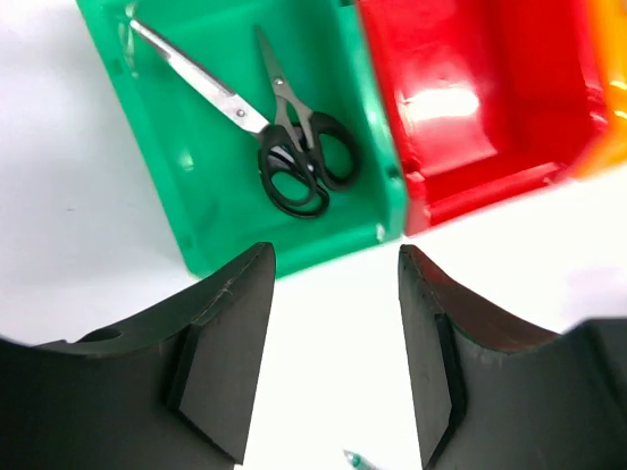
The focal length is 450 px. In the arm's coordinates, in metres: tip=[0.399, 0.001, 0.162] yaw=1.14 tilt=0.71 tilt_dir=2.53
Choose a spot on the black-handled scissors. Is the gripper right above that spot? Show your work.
Black-handled scissors: pixel (292, 151)
Spot straight below the gripper: (310, 186)
Offset right in the picture ~ -0.011 m
Offset up in the picture ~ 0.025 m
Picture right, in the arm's axes = (cos(yaw), sin(yaw)) = (cos(1.14), sin(1.14)) = (0.418, 0.909)
Picture up, in the arm's axes = (-sin(yaw), cos(yaw)) = (-0.909, 0.418)
Move = offset right * picture right + offset up * picture up = -0.011 * (0.418, 0.909) + 0.025 * (-0.909, 0.418) = (-0.027, 0.000) m
Target = tip + move = (0.399, 0.001) + (-0.027, 0.000) = (0.372, 0.001) m
Length of the move = sqrt((-0.027)**2 + 0.000**2) = 0.027 m
Lined up (within 0.02 m)? 0.027 >= 0.02, so no
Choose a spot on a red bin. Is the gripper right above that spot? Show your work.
Red bin: pixel (474, 9)
Spot straight below the gripper: (310, 186)
Offset right in the picture ~ 0.110 m
Offset up in the picture ~ 0.115 m
Picture right, in the arm's axes = (cos(yaw), sin(yaw)) = (cos(1.14), sin(1.14)) = (0.418, 0.909)
Picture up, in the arm's axes = (-sin(yaw), cos(yaw)) = (-0.909, 0.418)
Move = offset right * picture right + offset up * picture up = 0.110 * (0.418, 0.909) + 0.115 * (-0.909, 0.418) = (-0.059, 0.148) m
Target = tip + move = (0.399, 0.001) + (-0.059, 0.148) = (0.340, 0.149) m
Length of the move = sqrt((-0.059)**2 + 0.148**2) = 0.159 m
Lined up (within 0.02 m)? 0.159 >= 0.02, so no
